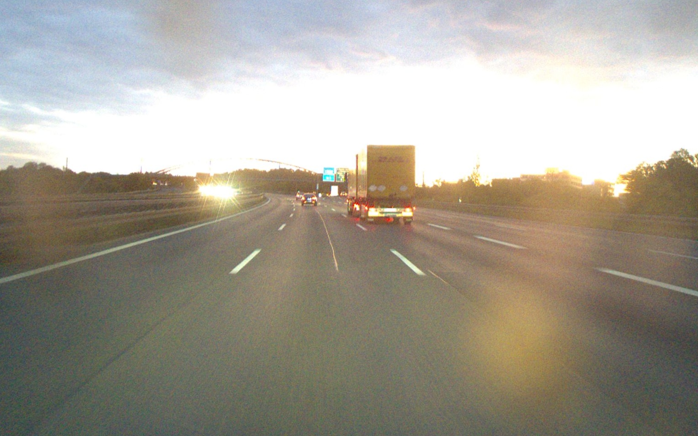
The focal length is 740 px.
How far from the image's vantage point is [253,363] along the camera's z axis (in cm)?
680

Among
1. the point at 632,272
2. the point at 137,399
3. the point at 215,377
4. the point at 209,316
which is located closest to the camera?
the point at 137,399

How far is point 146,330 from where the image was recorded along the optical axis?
8288 millimetres

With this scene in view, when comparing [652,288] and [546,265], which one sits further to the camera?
[546,265]

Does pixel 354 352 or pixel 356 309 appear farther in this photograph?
pixel 356 309

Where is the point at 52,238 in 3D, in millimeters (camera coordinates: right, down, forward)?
(-8363, 555, 20655)

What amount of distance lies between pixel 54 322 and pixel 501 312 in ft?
18.4

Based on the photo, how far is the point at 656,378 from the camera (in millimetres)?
6214

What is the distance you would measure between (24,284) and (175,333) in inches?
229

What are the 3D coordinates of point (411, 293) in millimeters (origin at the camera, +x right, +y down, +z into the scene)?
(967, 1120, 11583)

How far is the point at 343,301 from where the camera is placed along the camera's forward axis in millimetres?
10755

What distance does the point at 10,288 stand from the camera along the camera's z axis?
1212 centimetres

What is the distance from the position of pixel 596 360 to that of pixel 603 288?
5585 mm

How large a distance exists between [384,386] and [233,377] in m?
1.30

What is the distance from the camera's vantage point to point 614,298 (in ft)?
35.6

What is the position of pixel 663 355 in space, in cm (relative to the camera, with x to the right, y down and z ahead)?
(299, 124, 710)

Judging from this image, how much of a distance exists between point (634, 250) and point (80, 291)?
46.8 ft

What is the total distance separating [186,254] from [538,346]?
41.7 feet

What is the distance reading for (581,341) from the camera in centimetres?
777

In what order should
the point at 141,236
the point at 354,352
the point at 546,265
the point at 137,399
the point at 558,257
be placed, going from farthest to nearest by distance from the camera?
the point at 141,236 → the point at 558,257 → the point at 546,265 → the point at 354,352 → the point at 137,399

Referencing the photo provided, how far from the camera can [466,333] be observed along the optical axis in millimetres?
8185

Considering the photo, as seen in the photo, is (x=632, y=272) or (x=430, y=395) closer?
(x=430, y=395)

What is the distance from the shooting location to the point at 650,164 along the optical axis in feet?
150
